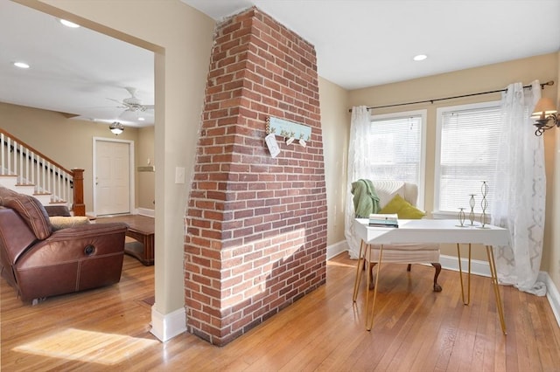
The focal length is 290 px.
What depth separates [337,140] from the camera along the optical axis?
4.13m

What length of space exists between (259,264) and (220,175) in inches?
30.4

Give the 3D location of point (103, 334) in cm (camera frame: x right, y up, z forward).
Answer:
(-127, -108, 209)

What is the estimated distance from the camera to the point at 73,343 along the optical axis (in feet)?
6.48

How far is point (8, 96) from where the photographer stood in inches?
188

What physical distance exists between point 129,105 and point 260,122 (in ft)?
9.41

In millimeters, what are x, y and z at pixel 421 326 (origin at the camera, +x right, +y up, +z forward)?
(1090, -1083, 2230)

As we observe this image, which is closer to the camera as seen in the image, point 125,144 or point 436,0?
point 436,0

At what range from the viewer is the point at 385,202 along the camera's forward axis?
3.51 meters

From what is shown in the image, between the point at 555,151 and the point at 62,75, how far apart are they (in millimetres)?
5676

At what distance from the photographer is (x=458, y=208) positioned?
354 centimetres

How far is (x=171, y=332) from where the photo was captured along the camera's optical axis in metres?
2.08

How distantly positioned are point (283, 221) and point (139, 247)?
260 centimetres

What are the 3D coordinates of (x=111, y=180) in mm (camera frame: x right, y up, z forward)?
(-4210, 142, 7227)

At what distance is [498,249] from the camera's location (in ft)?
10.4

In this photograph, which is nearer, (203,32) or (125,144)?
(203,32)

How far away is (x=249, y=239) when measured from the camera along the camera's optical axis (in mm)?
2164

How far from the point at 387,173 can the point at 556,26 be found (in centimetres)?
214

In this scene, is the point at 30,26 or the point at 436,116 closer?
the point at 30,26

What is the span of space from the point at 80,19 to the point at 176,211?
50.2 inches

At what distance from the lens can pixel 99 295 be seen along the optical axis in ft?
9.04

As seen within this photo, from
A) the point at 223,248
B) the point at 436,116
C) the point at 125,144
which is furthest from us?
the point at 125,144

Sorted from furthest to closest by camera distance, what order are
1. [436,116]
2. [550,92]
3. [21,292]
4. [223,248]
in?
[436,116] → [550,92] → [21,292] → [223,248]
